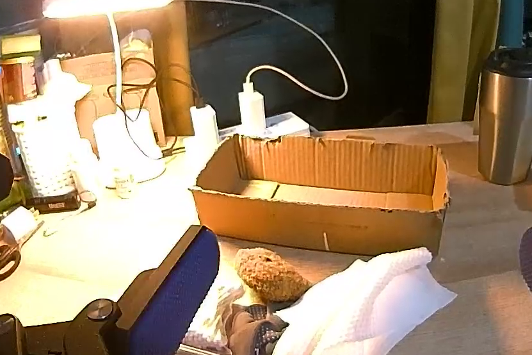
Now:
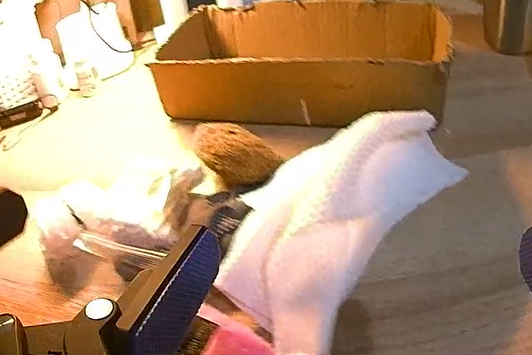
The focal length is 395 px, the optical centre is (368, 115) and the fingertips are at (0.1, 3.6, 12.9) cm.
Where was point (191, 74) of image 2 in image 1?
[228, 203]
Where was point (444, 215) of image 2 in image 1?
[436, 332]
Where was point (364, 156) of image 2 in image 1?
[377, 291]
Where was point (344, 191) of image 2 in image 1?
[363, 319]
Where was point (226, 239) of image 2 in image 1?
[268, 346]
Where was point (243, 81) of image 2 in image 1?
[274, 215]
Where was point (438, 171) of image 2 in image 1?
[433, 299]
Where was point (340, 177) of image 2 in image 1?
[360, 309]
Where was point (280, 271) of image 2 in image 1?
out of view
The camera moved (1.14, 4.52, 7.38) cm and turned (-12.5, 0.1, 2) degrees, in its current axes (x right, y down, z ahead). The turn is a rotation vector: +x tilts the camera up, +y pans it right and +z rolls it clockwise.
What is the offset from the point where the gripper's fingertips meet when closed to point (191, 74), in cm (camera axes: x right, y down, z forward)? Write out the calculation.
Same point in image 1: (228, 203)
Lens distortion: too large to triangulate
Depth ≈ 30.5 cm
Right of the camera ≈ -14.8 cm
Down from the camera ≈ -3.5 cm
Offset = (right, down, depth) − fingertips = (-14.8, -3.5, 30.5) − (0.1, 3.6, 12.9) = (-14.9, -7.1, 17.6) cm
Is that point where the fingertips would close? no
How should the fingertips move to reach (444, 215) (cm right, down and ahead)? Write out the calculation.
Same point in image 1: (436, 332)
Lens distortion: too large to triangulate
Depth ≈ 25.0 cm
Right of the camera ≈ 5.0 cm
Down from the camera ≈ 6.6 cm
Offset = (right, down, depth) − fingertips = (5.0, 6.6, 25.0) − (0.1, 3.6, 12.9) = (4.9, 3.0, 12.1) cm
Is that point where the fingertips would close? no
